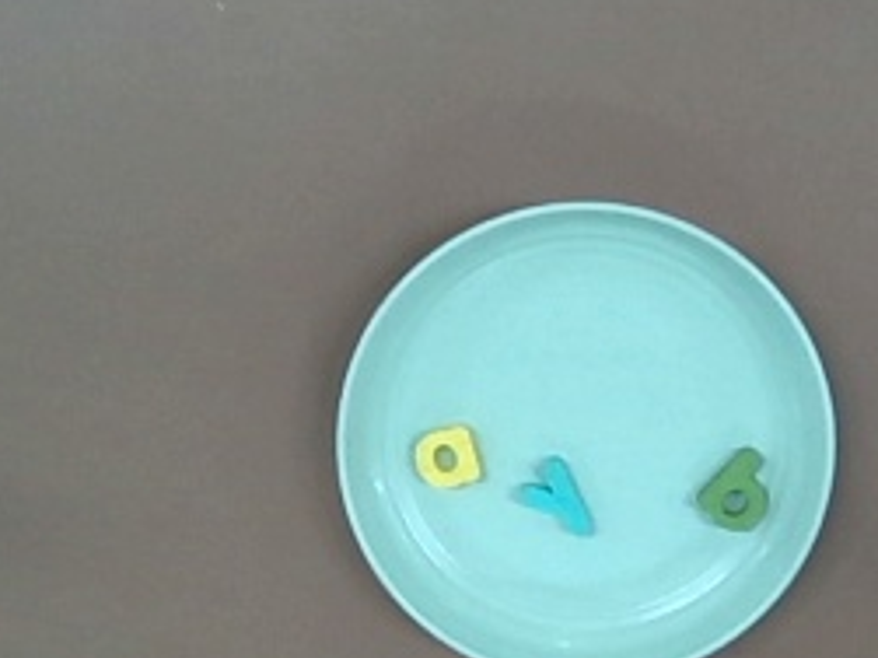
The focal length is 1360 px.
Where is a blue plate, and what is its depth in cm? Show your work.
Pixel: (606, 351)
Edge pixels: (337, 444), (834, 444)
Size in pixels = 834 − 337 = 497 px
Actual size ≈ 19.9 cm
Depth = focal length × actual size / size in pixels = 1360 × 19.9 / 497 = 54.5 cm
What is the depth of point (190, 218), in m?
0.551
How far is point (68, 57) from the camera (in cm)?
53.8
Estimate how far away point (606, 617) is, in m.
0.573
